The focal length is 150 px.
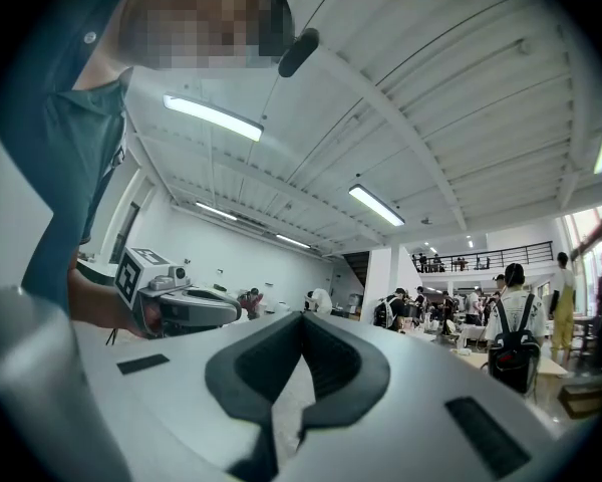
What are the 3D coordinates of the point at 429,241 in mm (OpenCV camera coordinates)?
(2667, 11, 2568)

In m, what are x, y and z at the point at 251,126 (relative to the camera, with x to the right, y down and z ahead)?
(-0.467, -1.068, 1.180)

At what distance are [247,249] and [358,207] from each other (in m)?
3.33

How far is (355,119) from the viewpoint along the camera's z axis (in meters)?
1.18

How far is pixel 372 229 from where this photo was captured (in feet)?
10.93

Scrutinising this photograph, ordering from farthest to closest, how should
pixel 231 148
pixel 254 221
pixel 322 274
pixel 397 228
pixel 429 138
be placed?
pixel 322 274, pixel 254 221, pixel 397 228, pixel 231 148, pixel 429 138

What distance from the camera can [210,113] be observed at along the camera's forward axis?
1061 millimetres

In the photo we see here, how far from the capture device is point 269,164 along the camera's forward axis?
2107mm

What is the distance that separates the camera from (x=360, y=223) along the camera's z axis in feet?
10.42

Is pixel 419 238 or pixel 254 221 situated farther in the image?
pixel 254 221

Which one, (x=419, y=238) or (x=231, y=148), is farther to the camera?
(x=419, y=238)

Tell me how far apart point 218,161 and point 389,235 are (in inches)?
150.64

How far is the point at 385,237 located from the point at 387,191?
5.705ft

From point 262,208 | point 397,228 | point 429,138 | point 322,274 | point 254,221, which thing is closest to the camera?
point 429,138

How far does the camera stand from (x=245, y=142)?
1.76m

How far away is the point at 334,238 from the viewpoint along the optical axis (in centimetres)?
394.7

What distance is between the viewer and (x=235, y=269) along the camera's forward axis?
14.307ft

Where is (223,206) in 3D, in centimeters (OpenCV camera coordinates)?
(-196.9, -87.4, 356.2)

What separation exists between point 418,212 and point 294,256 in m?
3.50

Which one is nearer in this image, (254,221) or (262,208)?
(262,208)

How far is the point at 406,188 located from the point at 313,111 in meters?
1.59

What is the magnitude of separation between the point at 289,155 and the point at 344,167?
0.74 m

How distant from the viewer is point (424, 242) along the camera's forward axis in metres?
2.67
